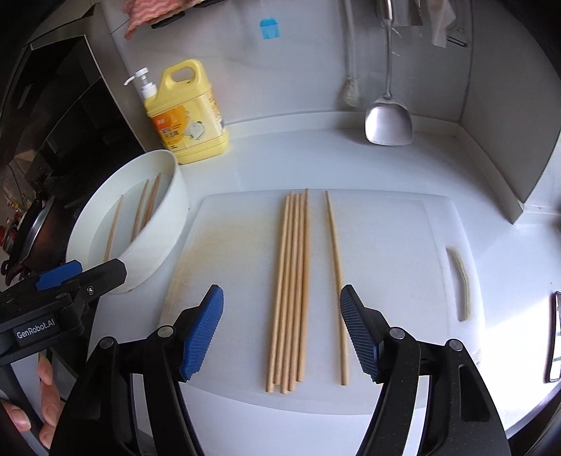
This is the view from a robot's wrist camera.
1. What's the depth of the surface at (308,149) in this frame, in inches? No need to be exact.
15 inches
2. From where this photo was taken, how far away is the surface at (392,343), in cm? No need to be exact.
7 centimeters
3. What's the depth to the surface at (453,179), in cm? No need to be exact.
28 centimeters
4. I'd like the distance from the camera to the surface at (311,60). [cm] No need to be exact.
30 centimeters
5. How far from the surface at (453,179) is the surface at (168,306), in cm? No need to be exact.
49 centimeters
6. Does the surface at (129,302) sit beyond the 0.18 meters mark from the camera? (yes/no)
yes
